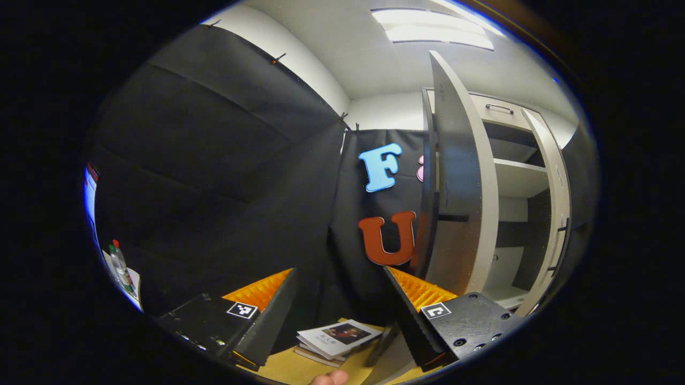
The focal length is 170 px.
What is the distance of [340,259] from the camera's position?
942 millimetres

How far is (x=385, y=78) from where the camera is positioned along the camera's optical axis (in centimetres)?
146.9

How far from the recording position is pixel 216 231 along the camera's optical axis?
0.478 m

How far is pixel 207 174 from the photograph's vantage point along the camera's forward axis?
434 millimetres

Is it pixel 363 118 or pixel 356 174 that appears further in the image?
pixel 363 118

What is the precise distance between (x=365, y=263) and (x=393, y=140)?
0.894 meters

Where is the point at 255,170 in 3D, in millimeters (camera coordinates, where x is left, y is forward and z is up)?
(349, 597, 109)

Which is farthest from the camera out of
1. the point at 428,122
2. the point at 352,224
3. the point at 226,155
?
the point at 352,224

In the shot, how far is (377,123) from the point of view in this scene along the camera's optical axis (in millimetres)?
1638

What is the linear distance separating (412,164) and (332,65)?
1.484 m

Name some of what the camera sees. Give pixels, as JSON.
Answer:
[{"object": "cabinet shelves", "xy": [516, 179]}]

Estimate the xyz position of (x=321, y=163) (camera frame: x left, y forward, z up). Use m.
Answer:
(0.139, 0.968, 0.210)

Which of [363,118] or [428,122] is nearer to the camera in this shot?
[428,122]

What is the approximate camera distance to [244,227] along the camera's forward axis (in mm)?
572

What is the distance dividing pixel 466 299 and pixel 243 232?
27.26 inches

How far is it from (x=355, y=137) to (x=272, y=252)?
3.270 ft

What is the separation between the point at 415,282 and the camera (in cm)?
11.0

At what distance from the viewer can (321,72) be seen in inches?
51.08
